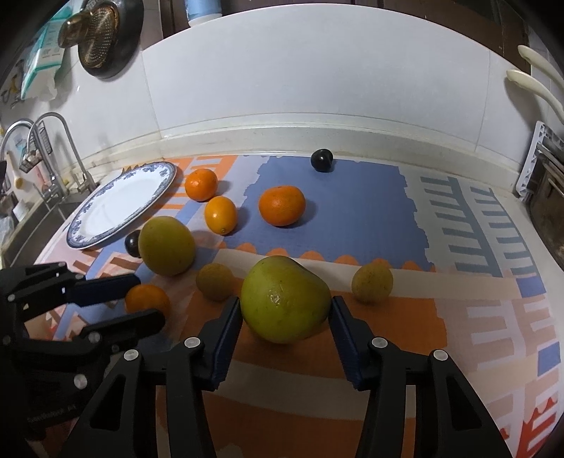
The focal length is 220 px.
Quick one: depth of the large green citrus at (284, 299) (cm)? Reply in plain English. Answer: Relative to the camera, the large green citrus at (284, 299) sits at a depth of 9.5 cm.
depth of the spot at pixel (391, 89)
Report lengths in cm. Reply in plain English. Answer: In this image, the depth of the spot at pixel (391, 89) is roughly 22.4 cm.
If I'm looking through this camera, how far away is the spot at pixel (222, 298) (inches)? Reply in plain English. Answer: From the viewpoint of this photo, the spot at pixel (222, 298) is 5.6 in away.
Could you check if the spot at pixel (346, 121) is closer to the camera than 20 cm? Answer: No.
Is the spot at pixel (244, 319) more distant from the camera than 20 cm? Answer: No.
